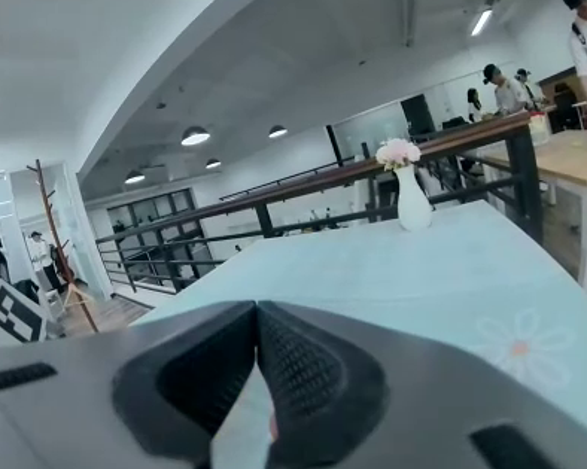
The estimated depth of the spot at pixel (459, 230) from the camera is 59.4 cm.
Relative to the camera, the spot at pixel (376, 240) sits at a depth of 74.1 cm.
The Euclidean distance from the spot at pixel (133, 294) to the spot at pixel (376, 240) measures 318.6 cm.
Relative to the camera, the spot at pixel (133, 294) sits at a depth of 263.5 cm.
